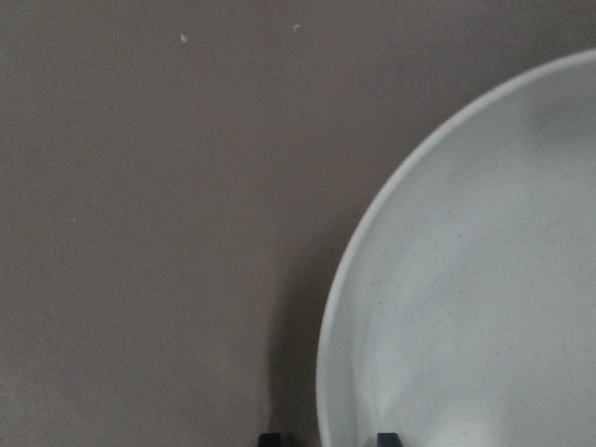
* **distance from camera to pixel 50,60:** 5.6 inches
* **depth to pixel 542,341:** 6.2 inches
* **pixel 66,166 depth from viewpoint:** 5.7 inches
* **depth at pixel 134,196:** 5.8 inches
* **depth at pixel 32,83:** 5.6 inches
